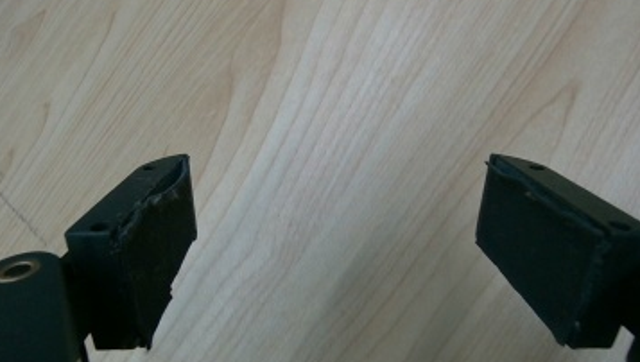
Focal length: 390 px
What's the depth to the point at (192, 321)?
Depth: 149 millimeters.
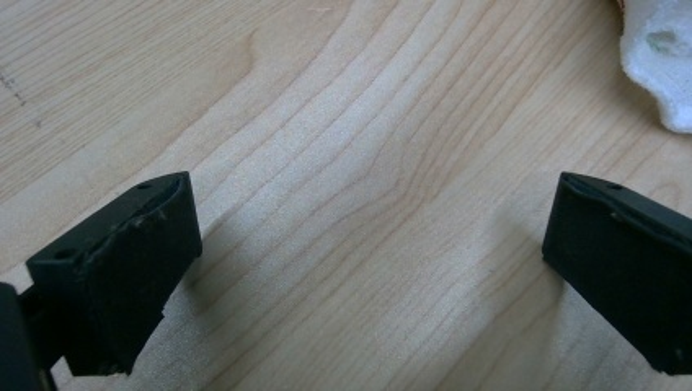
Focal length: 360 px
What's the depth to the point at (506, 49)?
Depth: 122 millimeters.
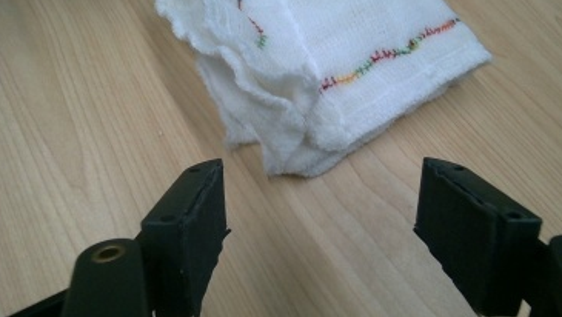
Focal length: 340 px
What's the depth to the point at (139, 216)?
Depth: 141 millimeters.
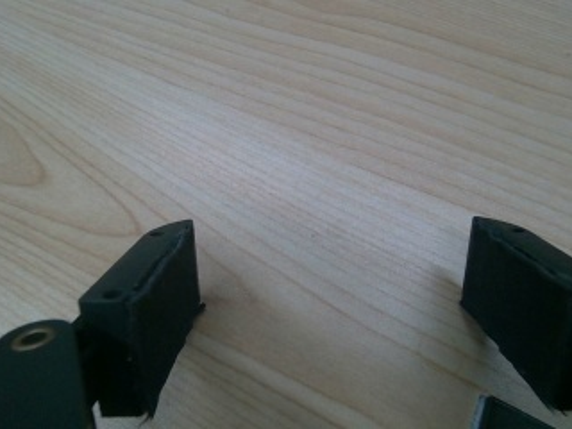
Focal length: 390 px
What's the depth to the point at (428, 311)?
Depth: 103 millimeters.
